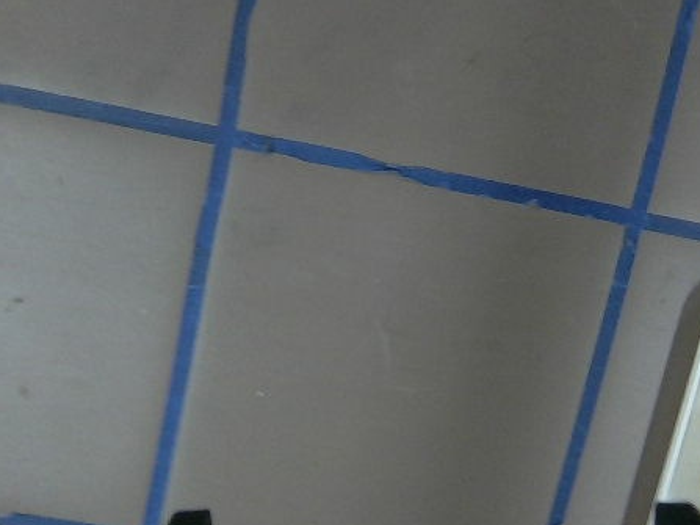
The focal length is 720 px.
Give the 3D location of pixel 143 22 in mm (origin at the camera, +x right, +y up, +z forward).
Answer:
(-109, 127, 386)

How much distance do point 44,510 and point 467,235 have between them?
29.1 cm

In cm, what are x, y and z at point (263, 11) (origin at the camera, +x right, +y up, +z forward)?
(-4.6, 13.4, 38.7)

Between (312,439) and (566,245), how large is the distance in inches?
7.32

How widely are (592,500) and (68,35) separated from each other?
0.40 metres

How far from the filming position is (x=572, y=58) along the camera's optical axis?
396mm

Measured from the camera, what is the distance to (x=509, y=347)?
16.61 inches

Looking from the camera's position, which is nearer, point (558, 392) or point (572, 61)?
point (572, 61)

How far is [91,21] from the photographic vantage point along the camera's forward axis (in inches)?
15.15

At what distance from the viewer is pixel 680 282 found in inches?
16.50

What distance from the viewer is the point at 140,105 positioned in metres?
0.39

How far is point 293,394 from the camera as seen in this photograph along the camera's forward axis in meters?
0.42

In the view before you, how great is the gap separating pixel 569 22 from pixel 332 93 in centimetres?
13.6

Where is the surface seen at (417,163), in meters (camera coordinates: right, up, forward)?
(0.038, 0.055, 0.403)

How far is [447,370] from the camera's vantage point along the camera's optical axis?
42.3 cm

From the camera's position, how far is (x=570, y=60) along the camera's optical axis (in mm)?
396

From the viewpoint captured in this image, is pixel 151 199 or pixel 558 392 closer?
pixel 151 199

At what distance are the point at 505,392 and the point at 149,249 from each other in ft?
0.72

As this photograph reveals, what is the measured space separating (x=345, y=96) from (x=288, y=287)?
111 mm

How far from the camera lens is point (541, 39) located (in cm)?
39.4
